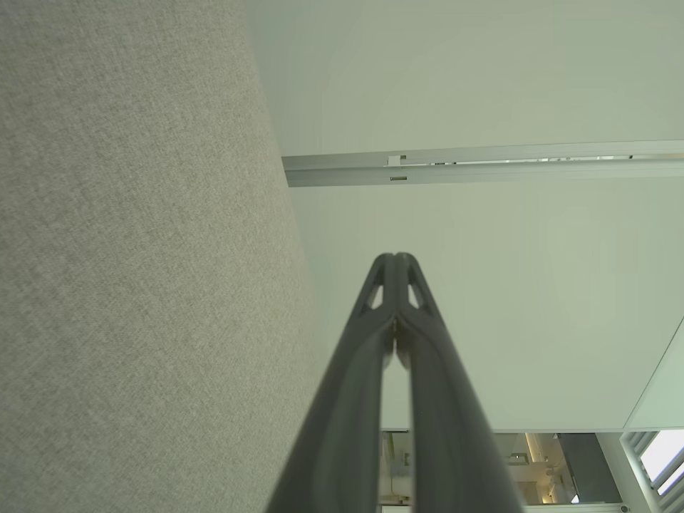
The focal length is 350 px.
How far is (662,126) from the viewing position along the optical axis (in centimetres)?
55.2

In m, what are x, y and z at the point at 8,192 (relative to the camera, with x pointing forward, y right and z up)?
(0.135, -0.121, 0.023)

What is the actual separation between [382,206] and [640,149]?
52.0 centimetres

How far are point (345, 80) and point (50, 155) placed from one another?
56.0 cm

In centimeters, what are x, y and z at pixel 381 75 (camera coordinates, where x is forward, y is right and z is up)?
(60.3, 7.2, 32.3)

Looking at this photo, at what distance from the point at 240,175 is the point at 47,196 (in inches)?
6.35

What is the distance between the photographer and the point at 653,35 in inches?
18.89

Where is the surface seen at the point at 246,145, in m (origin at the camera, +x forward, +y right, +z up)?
(0.313, -0.082, 0.098)

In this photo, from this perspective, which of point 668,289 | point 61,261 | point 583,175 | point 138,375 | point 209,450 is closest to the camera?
point 61,261

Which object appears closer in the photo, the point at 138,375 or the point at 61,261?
the point at 61,261

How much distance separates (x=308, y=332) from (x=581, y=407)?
1.097 m

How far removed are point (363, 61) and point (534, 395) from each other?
108.5 cm

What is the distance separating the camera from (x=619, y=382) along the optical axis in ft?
3.183

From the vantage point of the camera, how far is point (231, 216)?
284mm

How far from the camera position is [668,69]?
500 millimetres

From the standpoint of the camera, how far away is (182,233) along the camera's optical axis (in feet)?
0.743

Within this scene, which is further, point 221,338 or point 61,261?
point 221,338

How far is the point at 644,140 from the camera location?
57.3 cm

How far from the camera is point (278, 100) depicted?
0.662 meters

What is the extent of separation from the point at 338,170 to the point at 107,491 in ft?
2.103

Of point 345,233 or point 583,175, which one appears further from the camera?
point 345,233

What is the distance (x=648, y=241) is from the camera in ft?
2.264

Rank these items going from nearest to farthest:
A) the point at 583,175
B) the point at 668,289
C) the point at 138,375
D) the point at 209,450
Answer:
the point at 138,375
the point at 209,450
the point at 583,175
the point at 668,289
